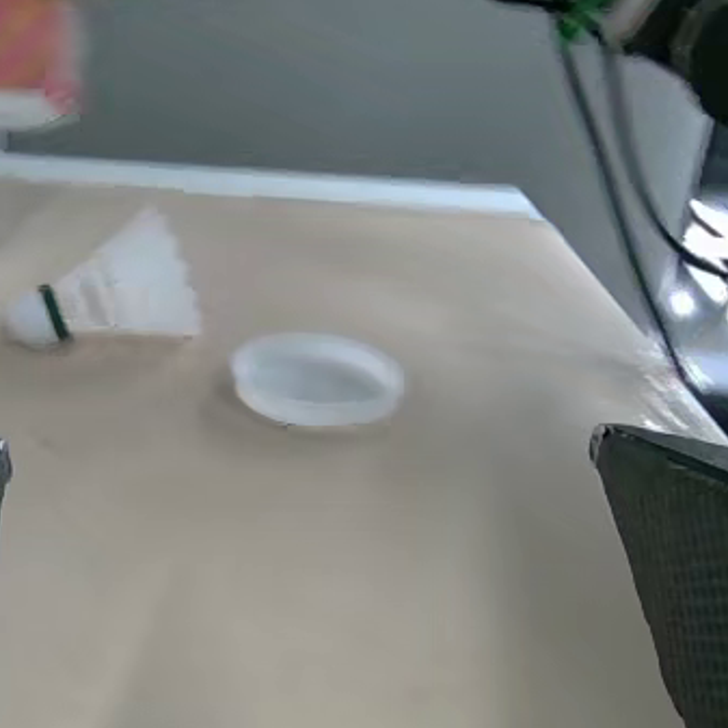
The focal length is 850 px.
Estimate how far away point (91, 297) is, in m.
0.36
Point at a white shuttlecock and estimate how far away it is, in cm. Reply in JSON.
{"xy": [130, 292], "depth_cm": 36.6}
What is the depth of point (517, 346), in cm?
39.9
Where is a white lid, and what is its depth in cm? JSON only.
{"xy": [299, 379], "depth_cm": 34.6}
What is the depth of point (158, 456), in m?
0.29
